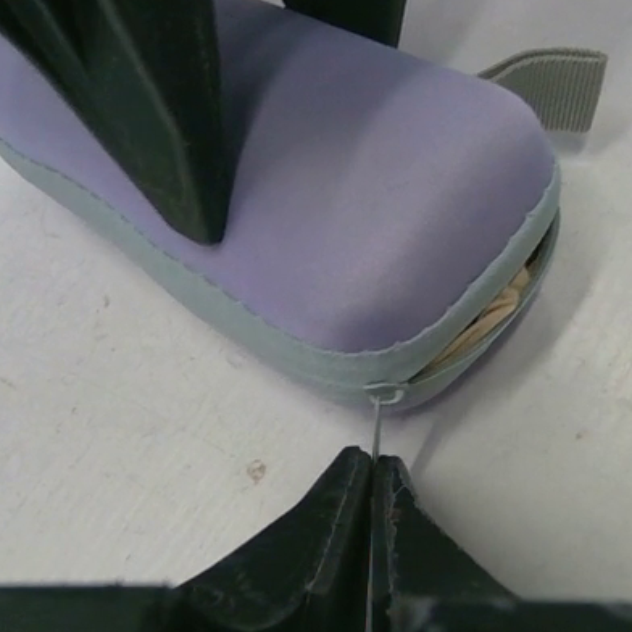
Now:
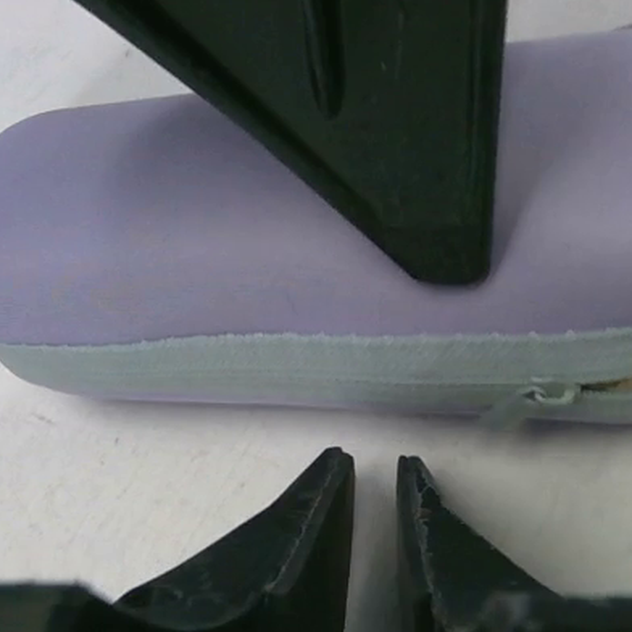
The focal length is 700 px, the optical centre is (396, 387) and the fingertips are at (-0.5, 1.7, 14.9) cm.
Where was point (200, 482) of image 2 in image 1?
[149, 460]
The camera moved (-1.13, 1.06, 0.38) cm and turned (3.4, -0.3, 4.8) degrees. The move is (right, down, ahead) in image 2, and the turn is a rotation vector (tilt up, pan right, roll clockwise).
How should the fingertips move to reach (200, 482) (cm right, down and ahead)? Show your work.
Match in image 1: (149, 460)
Lens distortion: small
Corrected for the turn = (149, 460) rotated by (-3.4, 0.3, -4.8) degrees = (160, 523)
Disparity in y = 523 - 482 = 41 px
Pixels from centre = 523 - 387 = 136 px
Depth = (focal length · move down - pixels from centre · move ahead) / disparity = (700 · 1.06 - 136 · 0.38) / 41 = (742 - 51.68) / 41 = 690.32 / 41 = 16.8 cm
Right of the camera = (x - centre x) · depth / focal length = (200 - 396) · 16.8 / 700 = -4.7 cm
Down from the camera = (y - centre y) · depth / focal length = (482 - 387) · 16.8 / 700 = 2.3 cm
Offset = (right, down, depth) - fingertips = (-4.7, 2.3, 16.8) - (-0.5, 1.7, 14.9) = (-4.2, 0.6, 1.9) cm
Between the fingers? no
